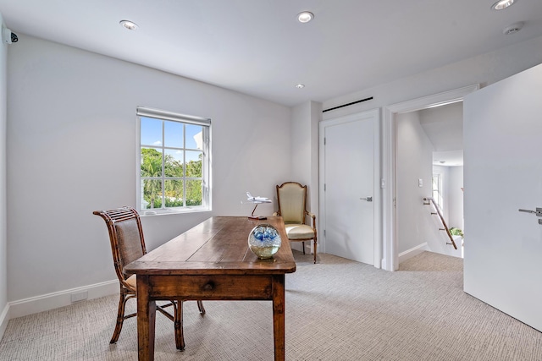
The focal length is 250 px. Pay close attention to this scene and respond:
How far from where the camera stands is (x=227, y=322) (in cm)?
201

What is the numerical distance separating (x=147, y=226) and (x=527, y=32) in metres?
4.05

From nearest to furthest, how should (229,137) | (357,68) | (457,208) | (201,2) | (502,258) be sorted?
(201,2) < (502,258) < (357,68) < (229,137) < (457,208)

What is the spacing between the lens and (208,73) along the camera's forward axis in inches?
116

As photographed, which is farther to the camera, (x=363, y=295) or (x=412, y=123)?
(x=412, y=123)

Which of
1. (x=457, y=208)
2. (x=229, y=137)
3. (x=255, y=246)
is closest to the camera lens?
(x=255, y=246)

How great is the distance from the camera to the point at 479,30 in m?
2.11

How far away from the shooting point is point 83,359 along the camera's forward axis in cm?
157

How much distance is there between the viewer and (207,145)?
3359 millimetres

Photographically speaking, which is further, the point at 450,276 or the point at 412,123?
the point at 412,123

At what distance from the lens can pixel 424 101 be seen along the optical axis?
2.88m

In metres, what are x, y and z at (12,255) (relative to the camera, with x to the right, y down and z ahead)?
(-2.17, 0.63, 2.09)

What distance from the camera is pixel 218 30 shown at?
2.11m

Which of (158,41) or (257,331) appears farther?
(158,41)

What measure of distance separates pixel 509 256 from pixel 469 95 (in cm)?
154

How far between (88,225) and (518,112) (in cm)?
397

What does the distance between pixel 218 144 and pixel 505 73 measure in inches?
125

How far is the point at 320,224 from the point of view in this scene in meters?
4.02

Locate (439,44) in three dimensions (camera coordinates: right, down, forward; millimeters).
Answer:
(1570, -1274, 2320)

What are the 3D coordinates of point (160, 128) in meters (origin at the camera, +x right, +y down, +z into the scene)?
(-1.33, -0.63, 2.98)

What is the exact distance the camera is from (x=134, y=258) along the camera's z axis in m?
1.74

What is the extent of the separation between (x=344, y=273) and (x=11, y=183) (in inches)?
135

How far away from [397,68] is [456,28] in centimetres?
77
